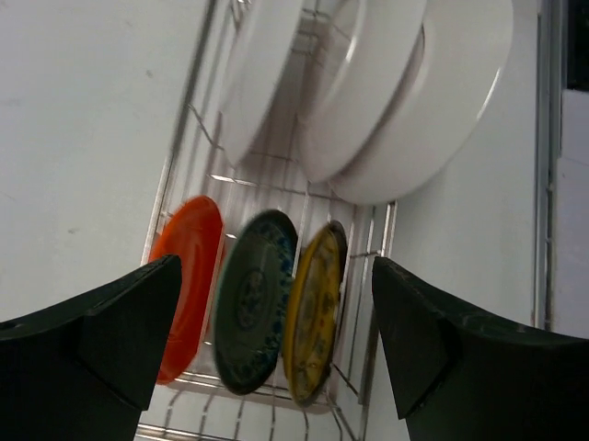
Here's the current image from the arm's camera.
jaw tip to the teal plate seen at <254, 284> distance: 0.162 meters
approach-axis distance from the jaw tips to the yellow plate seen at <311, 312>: 0.060 meters
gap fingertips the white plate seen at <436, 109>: 0.162 meters
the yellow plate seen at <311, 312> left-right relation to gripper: right
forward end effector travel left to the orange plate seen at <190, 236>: 0.090 meters
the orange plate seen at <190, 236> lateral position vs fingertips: left: 0.071 meters
